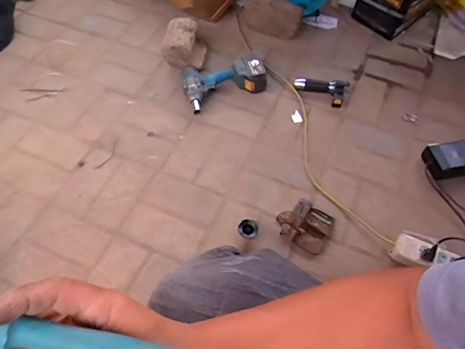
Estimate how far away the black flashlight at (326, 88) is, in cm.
109.9
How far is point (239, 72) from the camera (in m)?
1.050
